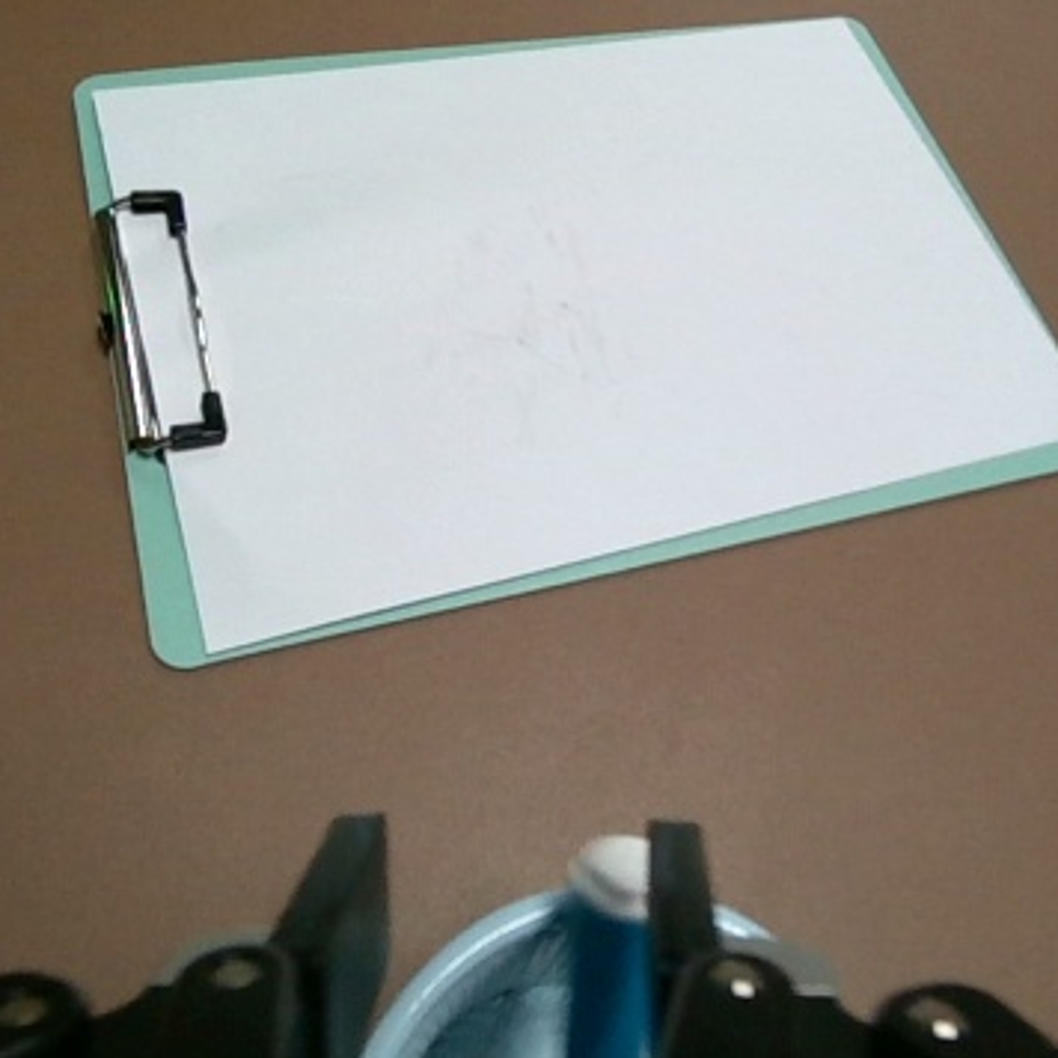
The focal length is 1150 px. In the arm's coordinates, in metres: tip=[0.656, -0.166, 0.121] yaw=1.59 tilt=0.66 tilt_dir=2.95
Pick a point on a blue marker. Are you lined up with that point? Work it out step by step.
Blue marker: pixel (613, 1003)
Spot straight below the gripper: (506, 921)
Gap right in the picture ≈ 0.017 m
Gap up in the picture ≈ -0.012 m
Picture right, in the arm's axes = (cos(yaw), sin(yaw)) = (cos(1.59), sin(1.59)) = (-0.019, 1.000)
Picture up, in the arm's axes = (-sin(yaw), cos(yaw)) = (-1.000, -0.019)
Move = gap right × picture right + gap up × picture up = 0.017 × (-0.019, 1.000) + (-0.012) × (-1.000, -0.019) = (0.012, 0.017) m
New position = tip + move = (0.656, -0.166) + (0.012, 0.017) = (0.668, -0.149) m
Length of the move = √(0.012² + 0.017²) = 0.021 m
Lined up (within 0.02 m)? 0.021 ≥ 0.02, so no
